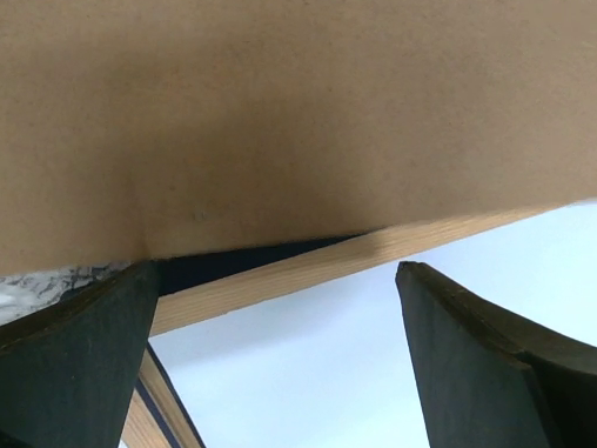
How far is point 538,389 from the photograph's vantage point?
0.067 metres

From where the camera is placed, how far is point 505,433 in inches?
3.05

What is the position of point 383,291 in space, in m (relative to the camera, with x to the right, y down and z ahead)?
(0.036, 0.029, 0.197)

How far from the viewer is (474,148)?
0.163m

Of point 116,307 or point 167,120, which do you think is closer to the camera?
point 116,307

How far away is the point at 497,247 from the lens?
0.199m

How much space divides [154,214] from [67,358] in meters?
0.067

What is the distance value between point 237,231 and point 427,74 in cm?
8.1

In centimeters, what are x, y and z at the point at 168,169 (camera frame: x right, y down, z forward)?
(-4.1, -1.7, 14.6)

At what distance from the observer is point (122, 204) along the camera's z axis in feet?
0.483

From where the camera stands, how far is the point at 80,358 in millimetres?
95

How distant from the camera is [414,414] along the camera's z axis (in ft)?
0.813

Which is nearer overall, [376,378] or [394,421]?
[376,378]

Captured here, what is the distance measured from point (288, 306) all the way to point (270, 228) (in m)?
0.045

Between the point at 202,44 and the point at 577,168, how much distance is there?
0.143 metres

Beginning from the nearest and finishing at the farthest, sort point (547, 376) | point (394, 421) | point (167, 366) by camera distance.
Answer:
point (547, 376) < point (167, 366) < point (394, 421)

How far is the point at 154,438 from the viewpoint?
0.183m

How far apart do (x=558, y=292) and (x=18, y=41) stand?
24.3 centimetres

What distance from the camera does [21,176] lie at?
138mm

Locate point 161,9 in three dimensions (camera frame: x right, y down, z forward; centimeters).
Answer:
(-3.8, -5.9, 12.6)

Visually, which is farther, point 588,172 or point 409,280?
point 588,172

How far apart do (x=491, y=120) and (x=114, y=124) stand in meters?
0.125

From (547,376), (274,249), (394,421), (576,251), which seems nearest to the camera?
(547,376)
